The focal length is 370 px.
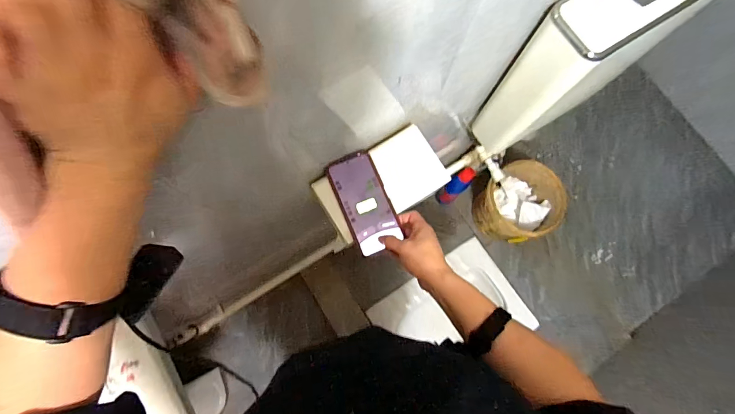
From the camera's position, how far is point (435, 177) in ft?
1.991

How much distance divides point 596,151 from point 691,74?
0.529 meters

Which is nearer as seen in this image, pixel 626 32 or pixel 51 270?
pixel 51 270

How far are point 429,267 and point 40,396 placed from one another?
39.7 centimetres

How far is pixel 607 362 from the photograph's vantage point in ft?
4.640

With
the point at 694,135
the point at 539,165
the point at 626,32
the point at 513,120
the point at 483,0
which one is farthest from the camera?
the point at 694,135

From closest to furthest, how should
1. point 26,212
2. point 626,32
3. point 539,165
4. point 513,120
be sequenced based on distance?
1. point 26,212
2. point 626,32
3. point 513,120
4. point 539,165

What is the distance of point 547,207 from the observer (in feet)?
4.260

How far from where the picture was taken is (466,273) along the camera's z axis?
1.456 m

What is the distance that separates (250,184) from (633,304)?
60.65 inches

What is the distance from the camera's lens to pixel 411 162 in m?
0.606

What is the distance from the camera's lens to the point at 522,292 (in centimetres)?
142.6

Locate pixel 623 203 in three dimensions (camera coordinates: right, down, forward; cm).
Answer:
(106.8, -1.6, 152.5)

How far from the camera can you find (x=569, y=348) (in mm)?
1413

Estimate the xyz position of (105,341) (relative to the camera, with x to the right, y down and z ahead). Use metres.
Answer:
(-0.207, 0.106, 0.288)

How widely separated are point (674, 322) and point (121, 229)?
67.50 inches

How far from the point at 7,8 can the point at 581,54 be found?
0.617 metres

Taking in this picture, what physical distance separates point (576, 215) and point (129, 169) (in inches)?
64.81

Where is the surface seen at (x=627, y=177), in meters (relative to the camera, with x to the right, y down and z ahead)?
(1.100, -0.126, 1.543)

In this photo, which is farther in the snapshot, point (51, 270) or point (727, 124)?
point (727, 124)

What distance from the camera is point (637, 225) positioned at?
1510 millimetres

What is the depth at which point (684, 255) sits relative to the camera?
57.80 inches

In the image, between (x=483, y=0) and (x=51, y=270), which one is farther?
(x=483, y=0)
